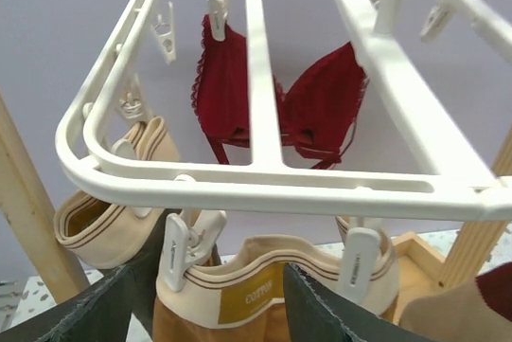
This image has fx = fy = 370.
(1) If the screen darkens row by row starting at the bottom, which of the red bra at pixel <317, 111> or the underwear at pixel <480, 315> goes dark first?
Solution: the underwear
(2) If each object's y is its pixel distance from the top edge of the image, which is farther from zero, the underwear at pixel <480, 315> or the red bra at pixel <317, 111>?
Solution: the underwear
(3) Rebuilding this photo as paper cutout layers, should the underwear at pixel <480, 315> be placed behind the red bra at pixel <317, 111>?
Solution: no
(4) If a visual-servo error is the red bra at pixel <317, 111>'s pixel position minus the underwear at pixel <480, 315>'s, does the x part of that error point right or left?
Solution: left
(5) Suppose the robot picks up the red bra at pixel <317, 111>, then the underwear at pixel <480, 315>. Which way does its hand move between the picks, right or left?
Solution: right
